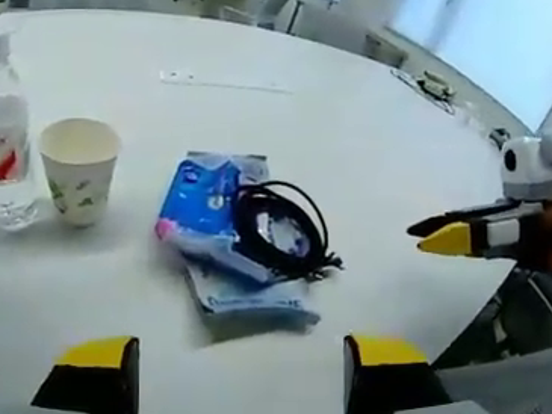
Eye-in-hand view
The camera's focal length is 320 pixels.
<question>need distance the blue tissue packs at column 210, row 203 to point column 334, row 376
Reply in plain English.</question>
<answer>199 mm or so.</answer>
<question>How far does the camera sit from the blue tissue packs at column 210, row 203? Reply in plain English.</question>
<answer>Its depth is about 308 mm.</answer>
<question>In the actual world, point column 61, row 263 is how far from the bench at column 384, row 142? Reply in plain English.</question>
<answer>Estimated: 630 mm.</answer>
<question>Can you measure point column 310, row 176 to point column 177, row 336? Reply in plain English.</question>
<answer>Close to 295 mm.</answer>
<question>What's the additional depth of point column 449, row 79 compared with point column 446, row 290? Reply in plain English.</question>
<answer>1857 mm, approximately.</answer>
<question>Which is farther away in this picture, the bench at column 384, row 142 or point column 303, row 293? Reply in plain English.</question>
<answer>The bench at column 384, row 142 sits farther back.</answer>
